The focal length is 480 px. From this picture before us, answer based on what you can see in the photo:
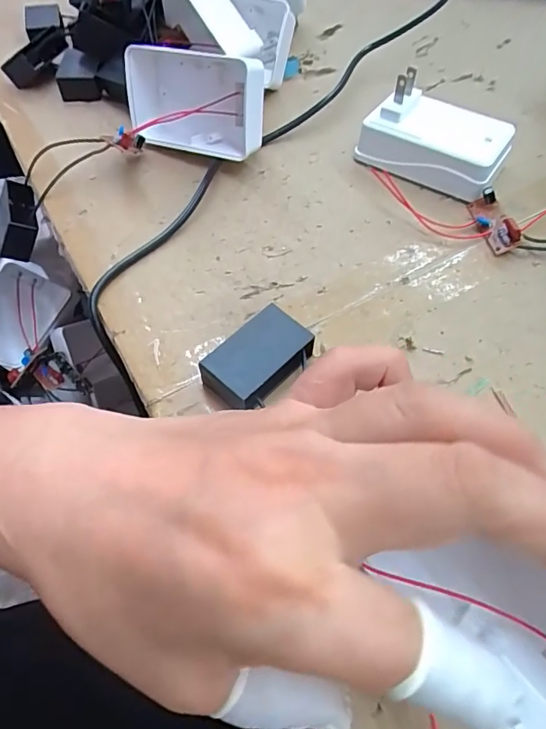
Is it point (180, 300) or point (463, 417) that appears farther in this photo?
point (180, 300)

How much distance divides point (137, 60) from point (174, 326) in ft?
0.622

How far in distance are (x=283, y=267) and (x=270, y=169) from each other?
93 millimetres

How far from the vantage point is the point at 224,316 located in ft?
0.815

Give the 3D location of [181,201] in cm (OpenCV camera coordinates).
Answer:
(-5.6, -10.0, 29.2)

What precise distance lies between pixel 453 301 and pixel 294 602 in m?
0.197

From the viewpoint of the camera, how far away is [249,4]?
0.353 meters

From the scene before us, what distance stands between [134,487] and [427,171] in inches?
10.70

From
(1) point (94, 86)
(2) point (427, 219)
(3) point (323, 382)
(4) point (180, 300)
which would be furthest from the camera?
(1) point (94, 86)

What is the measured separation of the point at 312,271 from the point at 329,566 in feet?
0.628

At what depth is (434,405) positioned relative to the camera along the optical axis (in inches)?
4.55

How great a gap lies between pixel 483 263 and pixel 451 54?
26.4cm

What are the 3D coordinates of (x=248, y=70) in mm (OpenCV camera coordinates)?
(-14, -168, 271)

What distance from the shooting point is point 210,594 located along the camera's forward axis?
0.098 meters

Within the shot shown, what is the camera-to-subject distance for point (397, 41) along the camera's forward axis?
1.276ft

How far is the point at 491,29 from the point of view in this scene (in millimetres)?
437

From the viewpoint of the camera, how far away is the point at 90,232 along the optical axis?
28.6 cm

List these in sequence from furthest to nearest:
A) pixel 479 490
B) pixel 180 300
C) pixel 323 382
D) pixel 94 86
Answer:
pixel 94 86, pixel 180 300, pixel 323 382, pixel 479 490

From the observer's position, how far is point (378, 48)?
0.384m

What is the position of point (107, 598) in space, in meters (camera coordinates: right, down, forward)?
(-0.038, 0.054, 0.109)

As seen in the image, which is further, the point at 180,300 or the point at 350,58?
the point at 350,58

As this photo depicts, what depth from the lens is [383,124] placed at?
0.987 feet

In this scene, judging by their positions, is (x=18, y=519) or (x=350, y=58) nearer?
(x=18, y=519)
